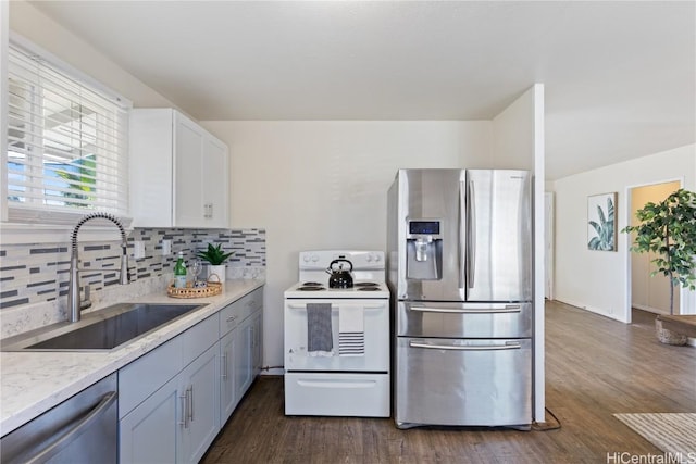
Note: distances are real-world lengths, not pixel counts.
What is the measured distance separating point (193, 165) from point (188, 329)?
128cm

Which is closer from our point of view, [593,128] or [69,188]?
[69,188]

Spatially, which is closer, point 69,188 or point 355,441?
point 69,188

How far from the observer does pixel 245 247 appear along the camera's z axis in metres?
3.29

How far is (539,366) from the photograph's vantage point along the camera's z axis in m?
2.41

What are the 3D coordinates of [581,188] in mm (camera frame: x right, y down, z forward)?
(4030, -752, 5969)

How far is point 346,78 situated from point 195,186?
1.34 m

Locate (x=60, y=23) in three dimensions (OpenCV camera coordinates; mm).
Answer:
(-1464, -1063, 1759)

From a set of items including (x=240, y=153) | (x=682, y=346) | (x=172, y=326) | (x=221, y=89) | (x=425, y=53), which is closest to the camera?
(x=172, y=326)

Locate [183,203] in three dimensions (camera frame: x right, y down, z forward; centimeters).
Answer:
(-113, -19, 237)

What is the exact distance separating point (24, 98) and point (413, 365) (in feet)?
8.39

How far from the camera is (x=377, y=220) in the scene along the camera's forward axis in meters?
3.24

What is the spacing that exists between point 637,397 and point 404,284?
2.23m

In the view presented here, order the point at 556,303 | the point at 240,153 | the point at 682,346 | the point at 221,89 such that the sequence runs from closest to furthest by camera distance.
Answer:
1. the point at 221,89
2. the point at 240,153
3. the point at 682,346
4. the point at 556,303

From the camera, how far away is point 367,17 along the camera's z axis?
1703mm

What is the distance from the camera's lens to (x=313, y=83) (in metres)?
2.45

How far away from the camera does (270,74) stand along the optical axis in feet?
7.63

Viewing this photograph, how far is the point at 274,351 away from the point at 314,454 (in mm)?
1252

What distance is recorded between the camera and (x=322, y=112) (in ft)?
9.98

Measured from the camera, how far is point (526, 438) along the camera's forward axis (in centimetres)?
229

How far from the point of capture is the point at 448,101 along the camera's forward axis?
279cm

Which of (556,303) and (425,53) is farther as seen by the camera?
(556,303)

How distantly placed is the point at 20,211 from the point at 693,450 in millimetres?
3882
